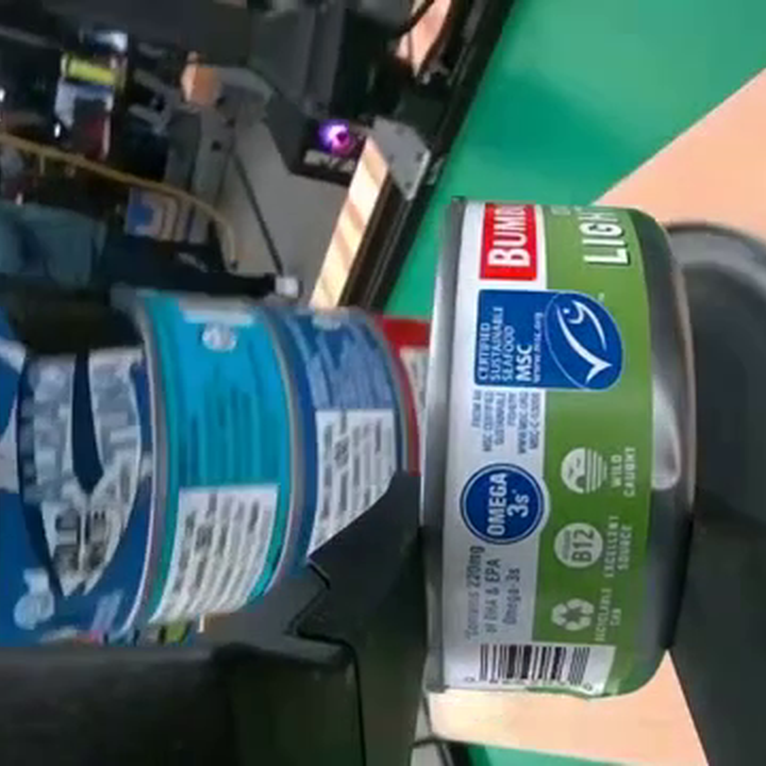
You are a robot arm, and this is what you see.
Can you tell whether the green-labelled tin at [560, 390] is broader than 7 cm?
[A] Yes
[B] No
[B] No
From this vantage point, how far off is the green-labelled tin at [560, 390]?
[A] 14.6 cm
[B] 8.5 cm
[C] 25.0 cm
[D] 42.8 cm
[B] 8.5 cm
